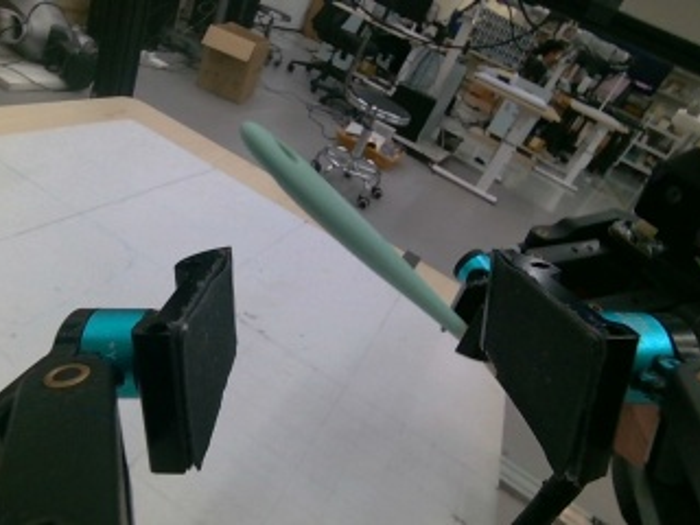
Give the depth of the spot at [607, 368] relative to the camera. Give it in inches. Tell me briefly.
The spot at [607, 368] is at a depth of 2.8 inches.

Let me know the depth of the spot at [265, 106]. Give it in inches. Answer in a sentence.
In this image, the depth of the spot at [265, 106] is roughly 112.3 inches.

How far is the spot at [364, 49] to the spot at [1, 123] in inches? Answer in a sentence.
The distance from the spot at [364, 49] to the spot at [1, 123] is 137.6 inches.

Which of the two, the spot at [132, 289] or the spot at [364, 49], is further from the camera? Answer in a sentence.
Depth comparison of the spot at [132, 289] and the spot at [364, 49]: the farther is the spot at [364, 49].

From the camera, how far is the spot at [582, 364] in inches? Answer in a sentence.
The distance between the lens and the spot at [582, 364] is 2.9 inches.

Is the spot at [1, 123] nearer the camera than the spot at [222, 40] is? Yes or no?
Yes

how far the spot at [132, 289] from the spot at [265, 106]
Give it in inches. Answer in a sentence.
The segment joining the spot at [132, 289] and the spot at [265, 106] has a length of 107.7 inches.

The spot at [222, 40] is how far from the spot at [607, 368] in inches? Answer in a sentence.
Measured in 3D, the distance from the spot at [607, 368] to the spot at [222, 40] is 109.5 inches.

